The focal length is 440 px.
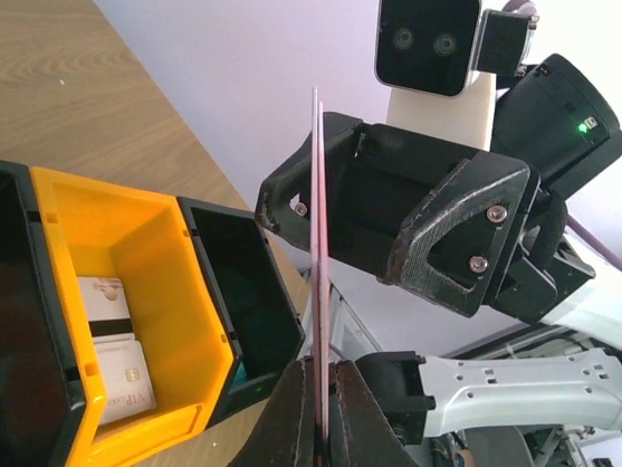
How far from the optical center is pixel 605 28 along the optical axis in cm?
50.2

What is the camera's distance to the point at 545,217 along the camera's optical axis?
0.260m

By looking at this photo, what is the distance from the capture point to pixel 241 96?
61.1cm

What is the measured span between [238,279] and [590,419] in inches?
14.20

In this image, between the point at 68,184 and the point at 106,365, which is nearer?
the point at 68,184

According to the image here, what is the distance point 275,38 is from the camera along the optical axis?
572mm

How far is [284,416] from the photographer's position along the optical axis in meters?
0.069

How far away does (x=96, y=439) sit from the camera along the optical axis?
0.250 m

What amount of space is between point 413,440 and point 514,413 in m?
0.096

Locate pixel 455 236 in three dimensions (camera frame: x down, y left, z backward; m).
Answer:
(0.001, -0.057, -0.172)

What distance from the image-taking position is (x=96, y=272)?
0.351 meters

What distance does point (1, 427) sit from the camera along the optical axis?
0.236 meters

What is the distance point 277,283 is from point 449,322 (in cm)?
42.7

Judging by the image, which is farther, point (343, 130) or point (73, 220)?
point (73, 220)

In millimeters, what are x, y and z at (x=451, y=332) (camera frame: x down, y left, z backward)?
(173, -247, -763)

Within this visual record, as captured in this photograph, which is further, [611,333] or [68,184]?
[611,333]

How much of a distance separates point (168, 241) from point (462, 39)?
260 mm
